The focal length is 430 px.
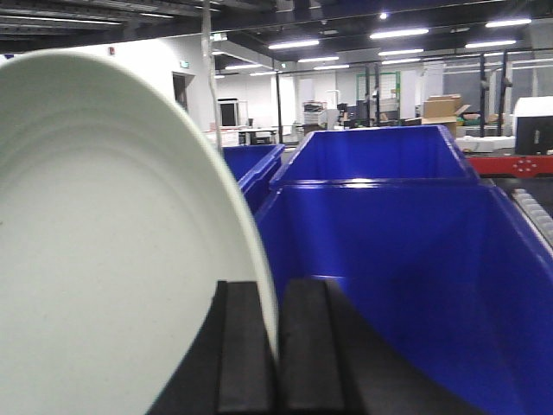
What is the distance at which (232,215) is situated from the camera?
134mm

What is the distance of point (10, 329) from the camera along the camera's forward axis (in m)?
0.179

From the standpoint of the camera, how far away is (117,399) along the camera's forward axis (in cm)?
16.1

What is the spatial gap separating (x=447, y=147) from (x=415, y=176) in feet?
0.538

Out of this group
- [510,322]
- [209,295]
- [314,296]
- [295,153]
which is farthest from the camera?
[295,153]

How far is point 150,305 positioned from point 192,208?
0.132 ft

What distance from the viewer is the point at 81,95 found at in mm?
148

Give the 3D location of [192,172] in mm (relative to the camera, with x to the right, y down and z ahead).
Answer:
(-27, -6, 135)

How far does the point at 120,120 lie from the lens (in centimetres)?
14.3

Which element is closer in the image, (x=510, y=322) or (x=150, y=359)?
(x=150, y=359)

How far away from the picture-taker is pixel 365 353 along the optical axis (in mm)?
79

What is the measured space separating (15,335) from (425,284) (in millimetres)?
639

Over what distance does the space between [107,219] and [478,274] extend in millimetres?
643

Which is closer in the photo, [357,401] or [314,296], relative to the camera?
[357,401]

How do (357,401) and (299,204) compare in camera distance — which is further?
(299,204)

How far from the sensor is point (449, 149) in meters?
0.868

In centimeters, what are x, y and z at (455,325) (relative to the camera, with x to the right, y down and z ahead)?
(24.5, 18.1, 58.9)

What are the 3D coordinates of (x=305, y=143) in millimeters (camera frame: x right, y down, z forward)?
(70, -118, 1025)

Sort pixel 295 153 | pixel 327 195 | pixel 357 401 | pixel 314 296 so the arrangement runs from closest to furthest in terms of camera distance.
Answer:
pixel 357 401
pixel 314 296
pixel 327 195
pixel 295 153

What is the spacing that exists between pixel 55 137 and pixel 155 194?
0.046 m

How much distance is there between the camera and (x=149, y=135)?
13.9 cm

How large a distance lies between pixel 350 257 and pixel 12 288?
60.0cm

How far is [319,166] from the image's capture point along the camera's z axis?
109.2 centimetres
